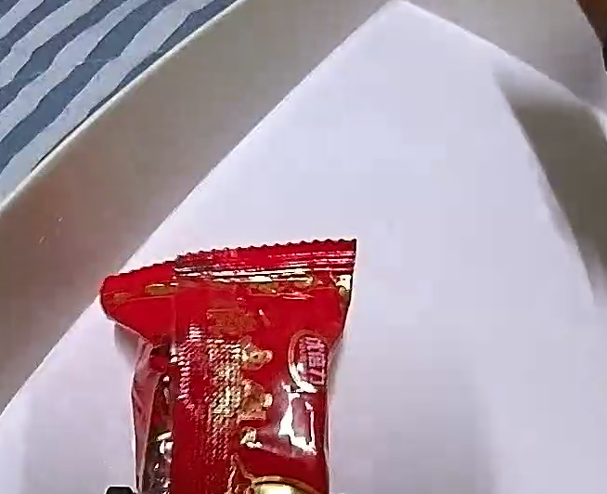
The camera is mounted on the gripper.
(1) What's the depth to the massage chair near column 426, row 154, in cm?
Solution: No massage chair in view, so I can't say.
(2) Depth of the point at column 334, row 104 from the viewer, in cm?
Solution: 21.1 centimeters
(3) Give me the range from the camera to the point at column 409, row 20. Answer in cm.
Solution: 24.9 centimeters
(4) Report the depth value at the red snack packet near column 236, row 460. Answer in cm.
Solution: 9.8 centimeters
